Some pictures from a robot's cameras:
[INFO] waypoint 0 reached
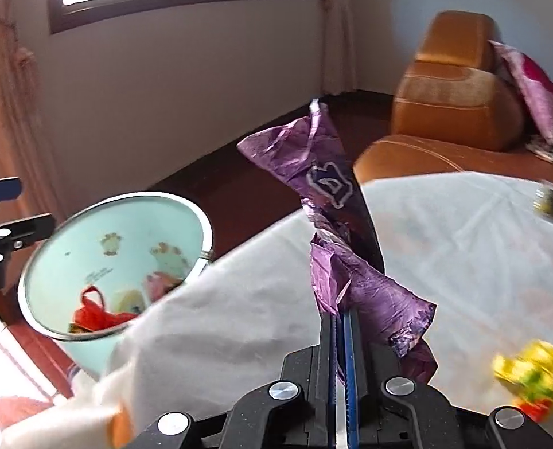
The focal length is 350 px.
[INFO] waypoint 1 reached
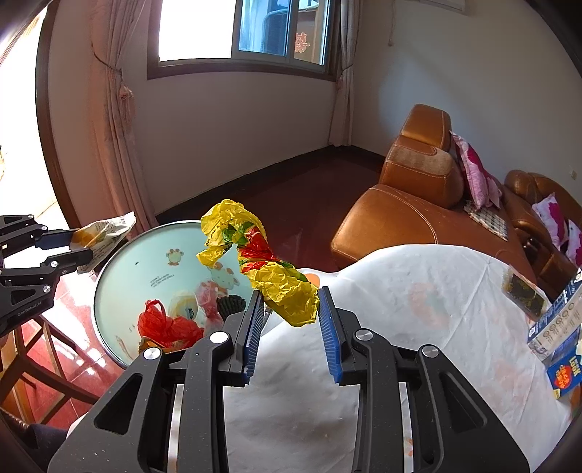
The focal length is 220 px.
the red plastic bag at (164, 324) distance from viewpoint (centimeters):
26
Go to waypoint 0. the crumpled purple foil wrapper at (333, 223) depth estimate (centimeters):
15
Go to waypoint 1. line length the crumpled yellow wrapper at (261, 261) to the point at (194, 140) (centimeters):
126
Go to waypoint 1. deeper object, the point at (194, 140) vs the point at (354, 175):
point at (354, 175)
